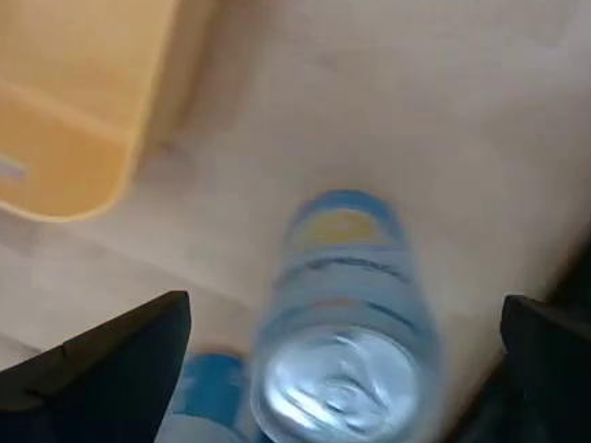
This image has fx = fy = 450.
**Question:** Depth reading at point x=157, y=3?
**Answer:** 0.212 metres

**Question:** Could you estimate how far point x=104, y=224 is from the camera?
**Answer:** 0.259 metres

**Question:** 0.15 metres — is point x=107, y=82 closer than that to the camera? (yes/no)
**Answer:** no

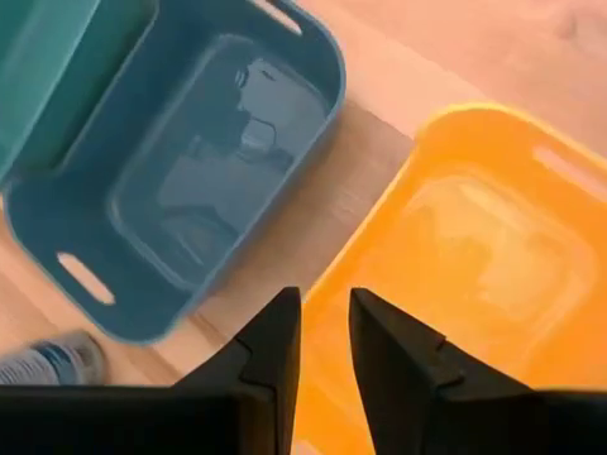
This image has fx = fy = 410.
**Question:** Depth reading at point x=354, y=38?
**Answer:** 0.275 metres

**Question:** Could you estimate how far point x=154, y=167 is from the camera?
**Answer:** 0.308 metres

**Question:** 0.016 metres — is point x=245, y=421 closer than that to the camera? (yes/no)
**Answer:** no

